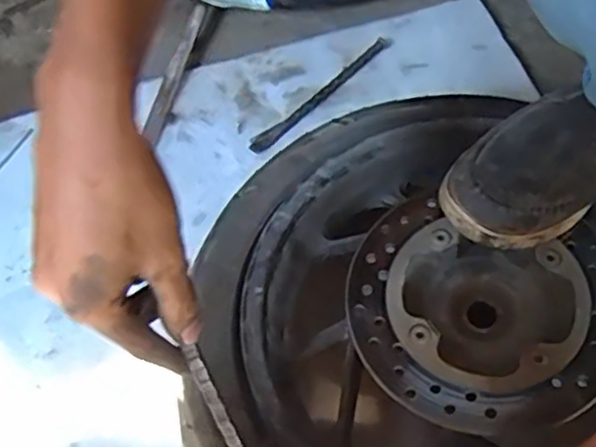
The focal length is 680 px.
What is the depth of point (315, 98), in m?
0.773
